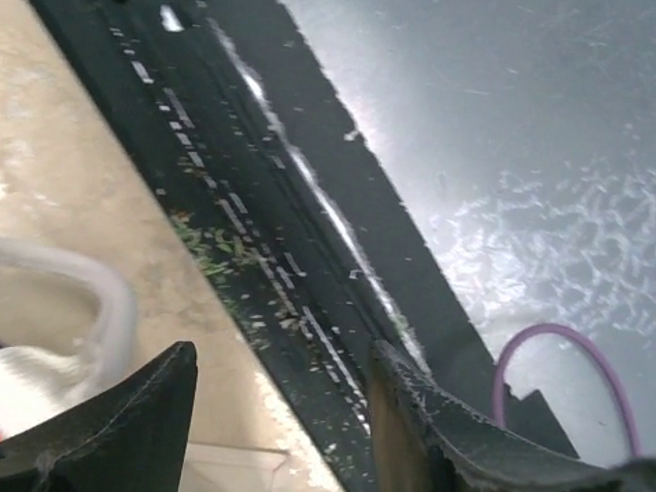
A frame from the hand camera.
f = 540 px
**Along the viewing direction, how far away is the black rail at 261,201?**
387 millimetres, roughly.

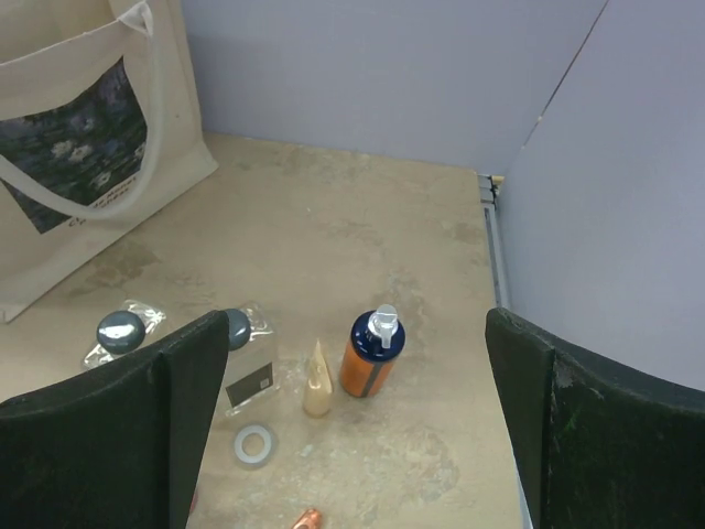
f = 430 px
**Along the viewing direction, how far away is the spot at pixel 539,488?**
107 millimetres, roughly.

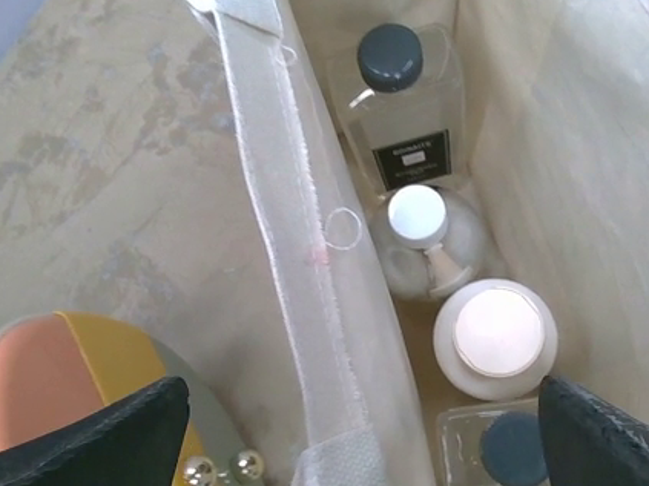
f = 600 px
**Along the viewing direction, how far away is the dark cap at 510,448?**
257 millimetres, roughly.

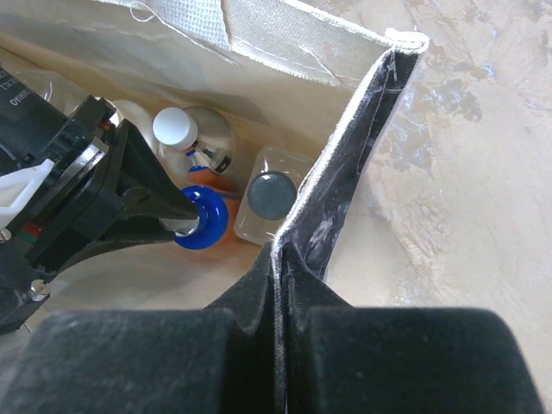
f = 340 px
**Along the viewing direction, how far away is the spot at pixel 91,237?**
158 millimetres, roughly.

